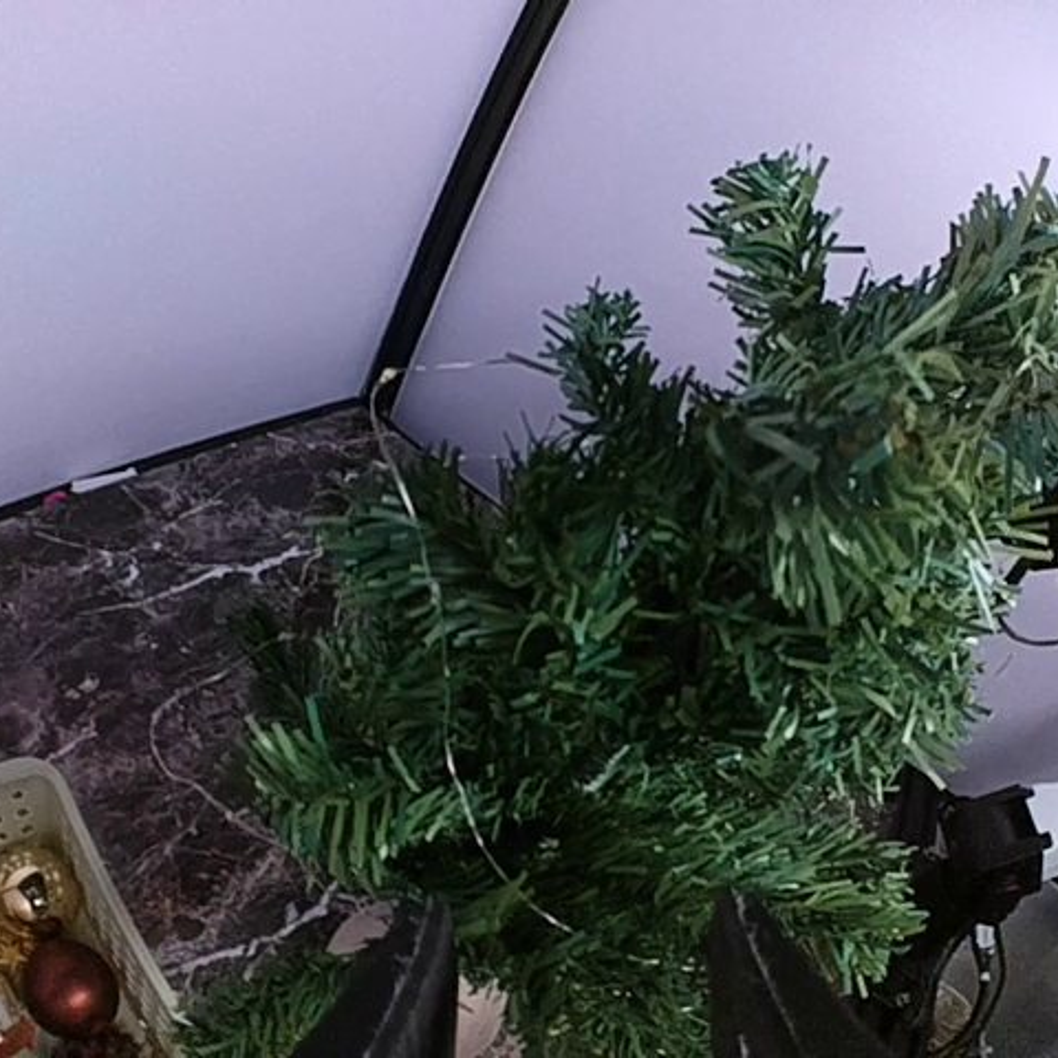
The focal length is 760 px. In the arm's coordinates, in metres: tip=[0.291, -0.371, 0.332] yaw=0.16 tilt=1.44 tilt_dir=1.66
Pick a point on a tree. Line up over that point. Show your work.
Tree: pixel (631, 688)
Going straight down, the gripper lands: below the image
Gap right in the image ≈ 0.025 m
Gap up in the image ≈ 0.081 m
Image right, in the arm's axes = (cos(yaw), sin(yaw)) = (cos(0.16), sin(0.16)) = (0.987, 0.159)
Image up, in the arm's axes = (-sin(yaw), cos(yaw)) = (-0.159, 0.987)
Move = gap right × image right + gap up × image up = 0.025 × (0.987, 0.159) + 0.081 × (-0.159, 0.987) = (0.012, 0.084) m
Goal = tip + move = (0.291, -0.371) + (0.012, 0.084) = (0.303, -0.287) m
Distance to move = √(0.012² + 0.084²) = 0.085 m
Lined up before moving (within 0.02 m)? 0.085 ≥ 0.02, so no
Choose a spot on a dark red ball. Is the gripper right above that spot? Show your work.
Dark red ball: pixel (71, 986)
Going straight down, the gripper lands: below the image
Gap right in the image ≈ -0.115 m
Gap up in the image ≈ 0.046 m
Image right, in the arm's axes = (cos(yaw), sin(yaw)) = (cos(0.16), sin(0.16)) = (0.987, 0.159)
Image up, in the arm's axes = (-sin(yaw), cos(yaw)) = (-0.159, 0.987)
Move = gap right × image right + gap up × image up = -0.115 × (0.987, 0.159) + 0.046 × (-0.159, 0.987) = (-0.121, 0.027) m
Goal = tip + move = (0.291, -0.371) + (-0.121, 0.027) = (0.170, -0.344) m
Distance to move = √((-0.121)² + 0.027²) = 0.124 m
Lined up (within 0.02 m)? 0.124 ≥ 0.02, so no
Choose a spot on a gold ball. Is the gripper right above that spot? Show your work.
Gold ball: pixel (38, 887)
Going straight down, the gripper lands: below the image
Gap right in the image ≈ -0.148 m
Gap up in the image ≈ 0.087 m
Image right, in the arm's axes = (cos(yaw), sin(yaw)) = (cos(0.16), sin(0.16)) = (0.987, 0.159)
Image up, in the arm's axes = (-sin(yaw), cos(yaw)) = (-0.159, 0.987)
Move = gap right × image right + gap up × image up = -0.148 × (0.987, 0.159) + 0.087 × (-0.159, 0.987) = (-0.160, 0.062) m
Goal = tip + move = (0.291, -0.371) + (-0.160, 0.062) = (0.131, -0.309) m
Distance to move = √((-0.160)² + 0.062²) = 0.172 m
Lined up (within 0.02 m)? 0.172 ≥ 0.02, so no
